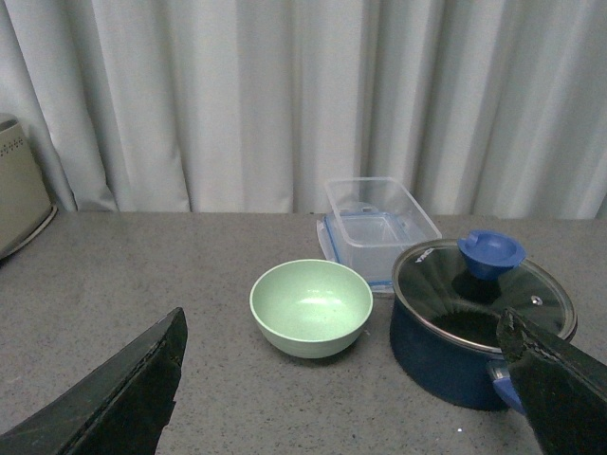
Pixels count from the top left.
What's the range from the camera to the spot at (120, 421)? 7.3 centimetres
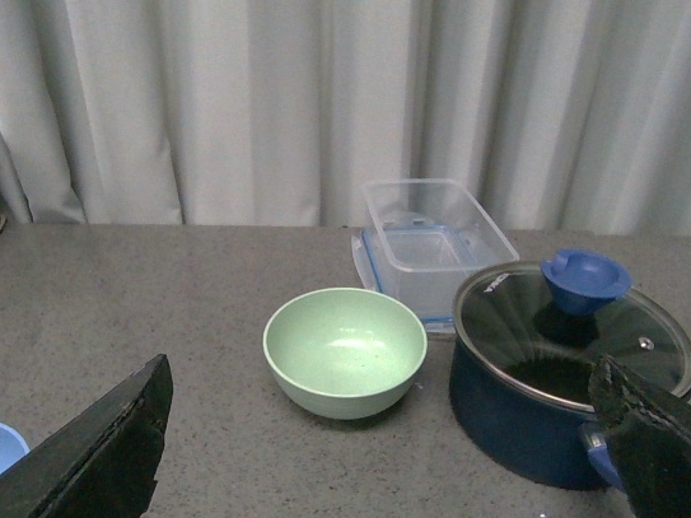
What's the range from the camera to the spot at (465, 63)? 61.7 centimetres
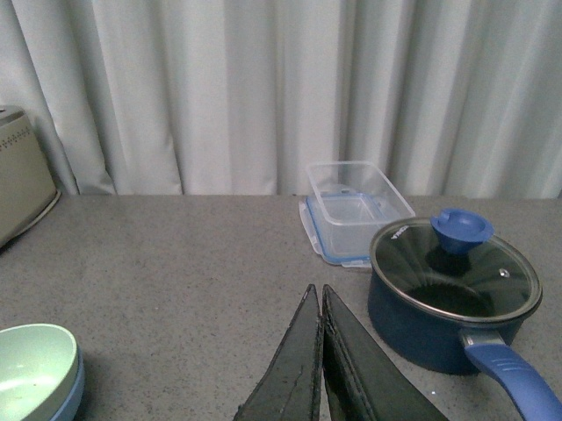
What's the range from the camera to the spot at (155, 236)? 59.1 centimetres
